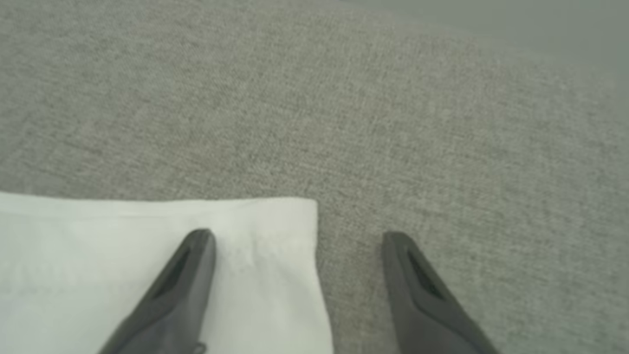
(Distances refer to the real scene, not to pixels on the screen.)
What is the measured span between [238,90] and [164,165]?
0.125 ft

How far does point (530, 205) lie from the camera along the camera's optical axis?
12.9 centimetres

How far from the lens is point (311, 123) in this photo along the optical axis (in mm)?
136

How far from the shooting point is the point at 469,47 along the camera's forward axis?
6.71 inches

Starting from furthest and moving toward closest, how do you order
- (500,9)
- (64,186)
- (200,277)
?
(500,9), (64,186), (200,277)

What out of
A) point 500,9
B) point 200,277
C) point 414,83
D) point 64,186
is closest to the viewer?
point 200,277

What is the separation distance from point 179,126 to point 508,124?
0.350 ft

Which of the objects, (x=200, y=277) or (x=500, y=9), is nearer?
(x=200, y=277)

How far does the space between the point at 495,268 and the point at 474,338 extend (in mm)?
45

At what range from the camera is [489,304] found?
0.108m

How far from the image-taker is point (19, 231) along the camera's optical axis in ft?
0.324

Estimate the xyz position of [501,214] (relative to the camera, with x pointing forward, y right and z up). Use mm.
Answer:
(126, 53, -11)

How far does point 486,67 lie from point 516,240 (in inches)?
2.81

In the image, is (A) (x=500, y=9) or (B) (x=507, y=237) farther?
(A) (x=500, y=9)

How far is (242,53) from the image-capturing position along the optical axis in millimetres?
154

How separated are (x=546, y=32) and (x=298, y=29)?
36.0cm

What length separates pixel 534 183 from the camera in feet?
0.443

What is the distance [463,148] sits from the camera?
0.138 metres

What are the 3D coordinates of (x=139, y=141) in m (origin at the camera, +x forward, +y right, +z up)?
(0.126, -0.053, 0.011)

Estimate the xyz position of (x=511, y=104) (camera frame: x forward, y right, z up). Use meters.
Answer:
(0.154, 0.067, 0.025)

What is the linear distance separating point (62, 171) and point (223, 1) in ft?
0.307

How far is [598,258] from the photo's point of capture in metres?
0.121

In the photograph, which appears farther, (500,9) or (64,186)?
(500,9)
